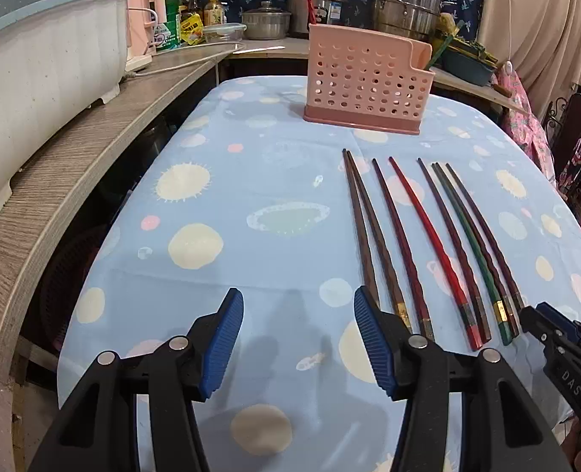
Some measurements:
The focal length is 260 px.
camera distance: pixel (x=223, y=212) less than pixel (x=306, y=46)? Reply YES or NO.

YES

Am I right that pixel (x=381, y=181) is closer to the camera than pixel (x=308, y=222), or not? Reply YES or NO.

NO

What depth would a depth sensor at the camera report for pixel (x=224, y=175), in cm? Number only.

26.9

